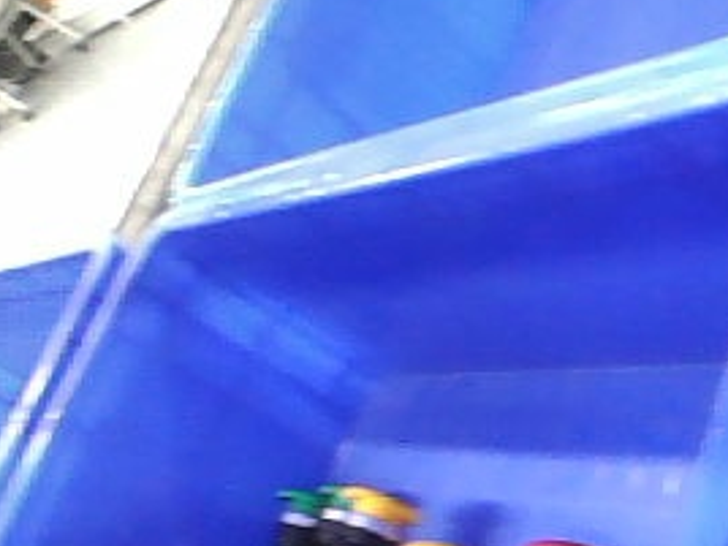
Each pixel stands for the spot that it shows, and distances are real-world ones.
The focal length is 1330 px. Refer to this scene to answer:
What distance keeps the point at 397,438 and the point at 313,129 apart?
0.185 meters

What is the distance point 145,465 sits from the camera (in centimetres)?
69.0

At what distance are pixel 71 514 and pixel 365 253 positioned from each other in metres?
0.201

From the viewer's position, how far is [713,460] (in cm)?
31.7

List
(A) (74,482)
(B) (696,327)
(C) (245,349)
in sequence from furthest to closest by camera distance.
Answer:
(C) (245,349)
(A) (74,482)
(B) (696,327)

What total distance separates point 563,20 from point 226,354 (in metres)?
0.288

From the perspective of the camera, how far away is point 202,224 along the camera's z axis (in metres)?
0.657

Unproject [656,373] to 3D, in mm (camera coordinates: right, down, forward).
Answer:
(123, 42, 552)

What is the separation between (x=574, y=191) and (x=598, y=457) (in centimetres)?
13.7

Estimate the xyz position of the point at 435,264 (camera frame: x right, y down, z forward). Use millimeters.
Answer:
(31, -4, 580)

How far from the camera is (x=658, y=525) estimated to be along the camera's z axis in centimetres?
50.2

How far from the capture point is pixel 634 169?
1.439 ft

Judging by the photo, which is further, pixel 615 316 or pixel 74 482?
pixel 74 482

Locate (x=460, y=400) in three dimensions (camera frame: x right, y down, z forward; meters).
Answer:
(0.047, 0.062, 0.641)

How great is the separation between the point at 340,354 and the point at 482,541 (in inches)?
7.11

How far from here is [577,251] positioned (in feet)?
1.674

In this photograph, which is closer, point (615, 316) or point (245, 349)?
point (615, 316)

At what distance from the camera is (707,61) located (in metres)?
0.403

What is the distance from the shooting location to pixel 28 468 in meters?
0.660

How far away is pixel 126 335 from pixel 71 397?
0.044 meters

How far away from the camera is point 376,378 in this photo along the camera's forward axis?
714 mm

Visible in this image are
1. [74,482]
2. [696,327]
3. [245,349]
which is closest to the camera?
[696,327]
